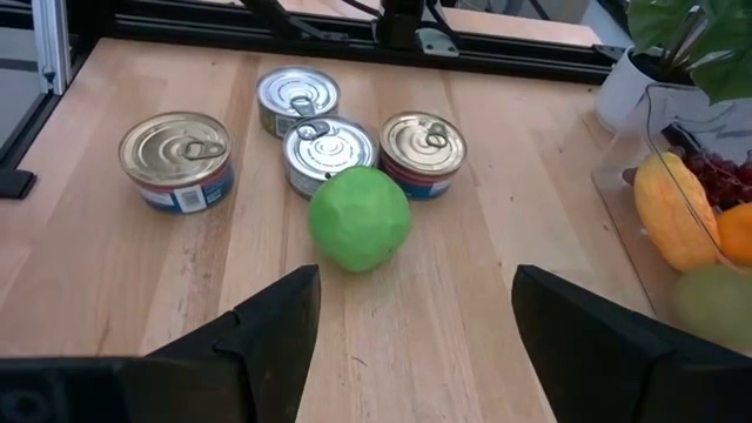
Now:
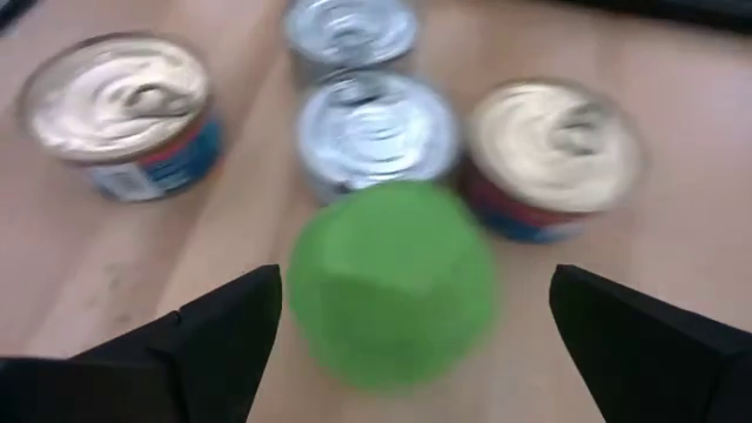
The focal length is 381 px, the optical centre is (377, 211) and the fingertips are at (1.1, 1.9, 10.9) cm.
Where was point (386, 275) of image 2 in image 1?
[362, 204]
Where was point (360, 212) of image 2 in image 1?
[344, 178]
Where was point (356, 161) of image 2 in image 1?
[325, 167]
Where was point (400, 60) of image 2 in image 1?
[333, 110]
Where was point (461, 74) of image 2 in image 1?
[366, 114]
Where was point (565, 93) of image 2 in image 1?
[423, 118]
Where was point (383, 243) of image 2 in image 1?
[357, 192]
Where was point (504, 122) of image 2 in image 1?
[397, 137]
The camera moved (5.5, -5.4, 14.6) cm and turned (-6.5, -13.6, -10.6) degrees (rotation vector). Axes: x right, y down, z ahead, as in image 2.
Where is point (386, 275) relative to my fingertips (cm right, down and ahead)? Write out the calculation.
Same point in image 1: (362, 204)
Lens distortion: small
Corrected for the turn = (362, 204) rotated by (6.5, 13.6, 10.6) degrees = (459, 166)
Disparity in y = 166 - 275 = -109 px
Pixels from centre = 166 - 211 = -45 px
Depth = (focal length · move down - pixels from centre · move ahead) / disparity = (381 · (-5.4) - (-45) · 14.6) / (-109) = (-2057.4 - (-657)) / (-109) = -1400.4 / (-109) = 12.8 cm
Right of the camera = (x - centre x) · depth / focal length = (386 - 377) · 12.8 / 381 = 0.3 cm
Down from the camera = (y - centre y) · depth / focal length = (275 - 211) · 12.8 / 381 = 2.2 cm
From the fingertips = (right, down, depth) - fingertips = (0.3, 2.2, 12.8) - (1.1, 1.9, 10.9) = (-0.8, 0.3, 1.9) cm
Between the fingers? no
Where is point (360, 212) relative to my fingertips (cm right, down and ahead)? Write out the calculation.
Same point in image 1: (344, 178)
Lens distortion: small
Corrected for the turn = (344, 178) rotated by (6.5, 13.6, 10.6) degrees = (446, 136)
Disparity in x = 446 - 360 = 86 px
Pixels from centre = 446 - 377 = 69 px
Depth = (focal length · move right - pixels from centre · move ahead) / disparity = (381 · 5.5 - 69 · 14.6) / 86 = (2095.5 - 1007.4) / 86 = 1088.1 / 86 = 12.7 cm
Right of the camera = (x - centre x) · depth / focal length = (360 - 377) · 12.7 / 381 = -0.6 cm
Down from the camera = (y - centre y) · depth / focal length = (212 - 211) · 12.7 / 381 = 0.0 cm
From the fingertips = (right, down, depth) - fingertips = (-0.6, 0.0, 12.7) - (1.1, 1.9, 10.9) = (-1.7, -1.9, 1.8) cm
Between the fingers? no
